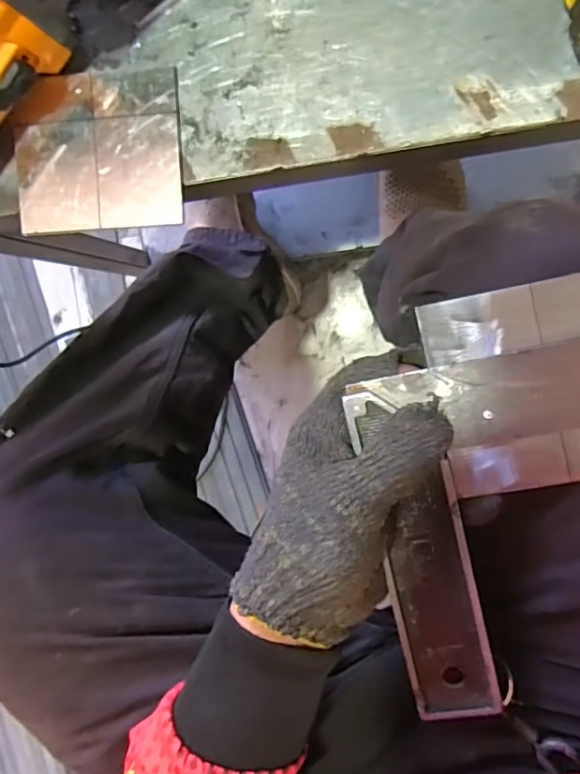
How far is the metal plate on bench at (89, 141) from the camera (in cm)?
35.8
